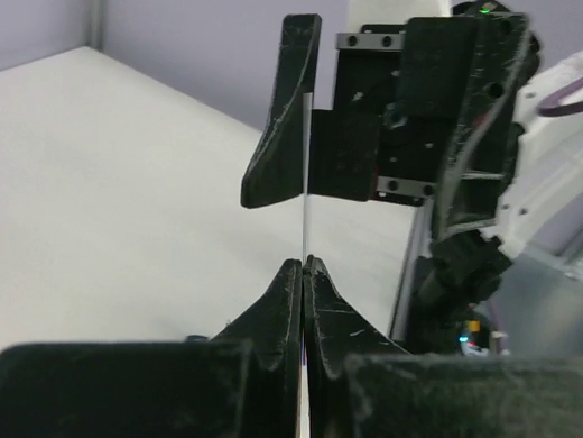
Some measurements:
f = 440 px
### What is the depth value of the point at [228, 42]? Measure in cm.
80.3 cm

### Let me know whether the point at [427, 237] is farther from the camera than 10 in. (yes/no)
yes

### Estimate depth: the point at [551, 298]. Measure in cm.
70.8 cm

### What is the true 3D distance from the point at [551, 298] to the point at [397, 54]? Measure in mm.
635 mm

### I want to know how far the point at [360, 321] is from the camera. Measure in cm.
9.0 cm

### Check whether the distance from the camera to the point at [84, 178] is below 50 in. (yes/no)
yes

